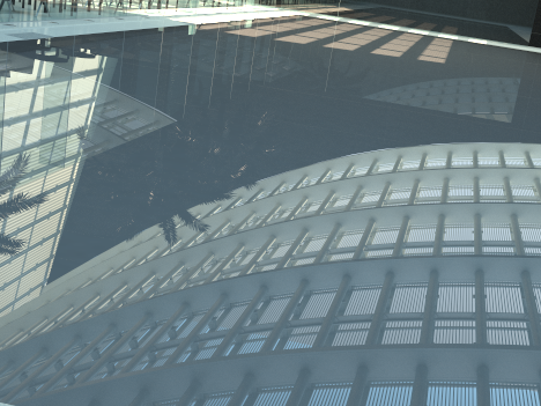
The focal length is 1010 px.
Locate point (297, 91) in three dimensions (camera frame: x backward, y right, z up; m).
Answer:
(-12.86, 0.34, 1.37)

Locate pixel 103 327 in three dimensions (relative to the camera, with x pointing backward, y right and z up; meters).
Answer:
(-3.86, -0.65, -0.48)

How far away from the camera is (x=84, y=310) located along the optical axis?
4021mm

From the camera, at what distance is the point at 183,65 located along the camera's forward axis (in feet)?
45.8

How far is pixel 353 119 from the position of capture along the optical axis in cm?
1103

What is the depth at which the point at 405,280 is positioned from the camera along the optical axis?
203 inches

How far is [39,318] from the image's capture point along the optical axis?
3.86 m

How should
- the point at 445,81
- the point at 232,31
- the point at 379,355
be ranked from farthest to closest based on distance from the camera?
the point at 232,31 > the point at 445,81 > the point at 379,355

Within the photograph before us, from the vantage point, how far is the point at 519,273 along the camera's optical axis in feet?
18.5

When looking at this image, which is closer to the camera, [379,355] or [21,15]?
[379,355]

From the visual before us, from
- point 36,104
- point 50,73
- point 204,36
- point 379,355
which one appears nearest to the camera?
point 379,355

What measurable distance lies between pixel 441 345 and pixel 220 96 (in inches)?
290

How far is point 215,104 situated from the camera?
417 inches

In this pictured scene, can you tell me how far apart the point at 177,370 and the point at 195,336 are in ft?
1.25

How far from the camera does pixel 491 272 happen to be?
5.57 m

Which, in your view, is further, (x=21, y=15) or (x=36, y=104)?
(x=21, y=15)

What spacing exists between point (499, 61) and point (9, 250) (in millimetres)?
23177

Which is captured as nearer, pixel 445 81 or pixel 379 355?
pixel 379 355

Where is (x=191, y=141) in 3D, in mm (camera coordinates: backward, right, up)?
(-8219, -639, 484)

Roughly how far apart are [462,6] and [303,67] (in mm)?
22916

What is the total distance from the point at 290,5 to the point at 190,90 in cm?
2826

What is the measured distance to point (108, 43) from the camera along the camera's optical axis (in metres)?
15.5

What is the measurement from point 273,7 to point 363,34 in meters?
8.14
